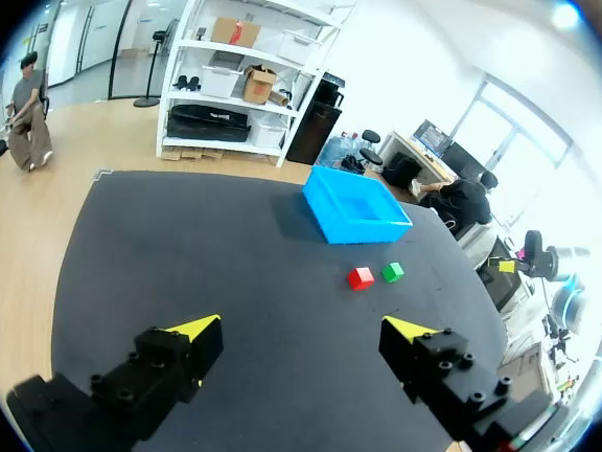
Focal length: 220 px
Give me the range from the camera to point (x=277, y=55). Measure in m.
In camera coordinates, point (x=277, y=55) has a depth of 1.23 m.
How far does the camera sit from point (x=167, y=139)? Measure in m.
Point (x=167, y=139) lies at roughly 1.43 m from the camera.
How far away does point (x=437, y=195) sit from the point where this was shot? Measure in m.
Looking through the camera, point (x=437, y=195) is about 1.91 m away.
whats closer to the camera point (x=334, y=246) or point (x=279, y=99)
In this photo, of point (x=334, y=246) and point (x=279, y=99), the one closer to the camera is point (x=334, y=246).
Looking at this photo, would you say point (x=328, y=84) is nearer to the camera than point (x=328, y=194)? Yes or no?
no
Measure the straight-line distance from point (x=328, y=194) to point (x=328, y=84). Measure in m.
The direct distance between point (x=328, y=194) and point (x=328, y=84) works out to 1.89 m.
